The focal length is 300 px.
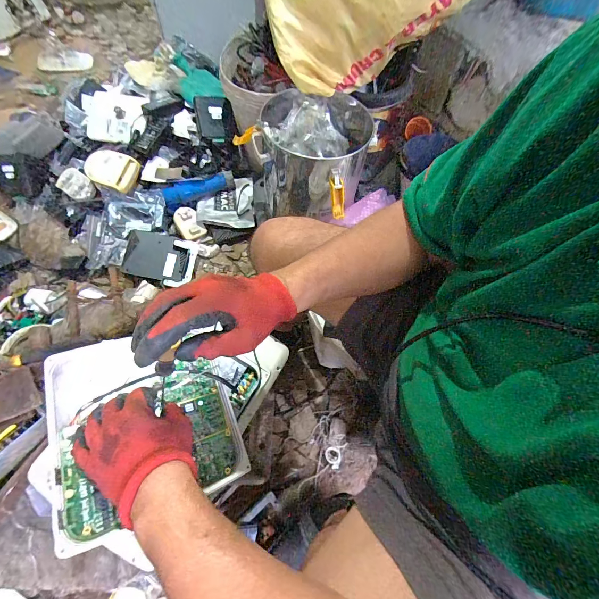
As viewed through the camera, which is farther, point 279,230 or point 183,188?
point 183,188

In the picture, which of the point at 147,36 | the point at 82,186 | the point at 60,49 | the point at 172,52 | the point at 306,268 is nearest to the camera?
the point at 306,268

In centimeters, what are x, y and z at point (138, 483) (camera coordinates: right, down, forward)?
(-14.7, 16.8, 27.2)

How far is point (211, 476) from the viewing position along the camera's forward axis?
14.87 inches

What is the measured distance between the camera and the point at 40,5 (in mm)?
1413

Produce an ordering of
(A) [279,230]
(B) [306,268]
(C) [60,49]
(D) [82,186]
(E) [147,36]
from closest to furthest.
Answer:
1. (B) [306,268]
2. (A) [279,230]
3. (D) [82,186]
4. (C) [60,49]
5. (E) [147,36]

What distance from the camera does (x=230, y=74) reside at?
0.934 meters

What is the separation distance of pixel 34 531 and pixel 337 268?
515 millimetres

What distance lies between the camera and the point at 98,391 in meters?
0.388

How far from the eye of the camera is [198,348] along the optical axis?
286mm

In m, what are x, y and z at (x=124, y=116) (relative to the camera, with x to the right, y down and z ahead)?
(-0.582, -0.608, 0.994)

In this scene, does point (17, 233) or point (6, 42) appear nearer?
point (17, 233)

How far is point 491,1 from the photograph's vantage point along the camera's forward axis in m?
0.839

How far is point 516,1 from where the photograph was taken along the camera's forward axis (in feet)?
2.843

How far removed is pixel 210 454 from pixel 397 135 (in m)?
1.082

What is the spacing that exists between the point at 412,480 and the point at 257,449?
0.490 meters

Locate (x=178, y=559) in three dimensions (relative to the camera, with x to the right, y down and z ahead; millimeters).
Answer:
(-91, 196, 225)

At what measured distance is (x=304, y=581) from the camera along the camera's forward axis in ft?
0.748

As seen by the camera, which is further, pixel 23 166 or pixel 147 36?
pixel 147 36

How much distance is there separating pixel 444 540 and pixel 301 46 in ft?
3.133

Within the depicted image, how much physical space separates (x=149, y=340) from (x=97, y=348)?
0.704 ft

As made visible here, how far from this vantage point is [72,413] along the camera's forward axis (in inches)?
14.65

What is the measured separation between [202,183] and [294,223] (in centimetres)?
70.8
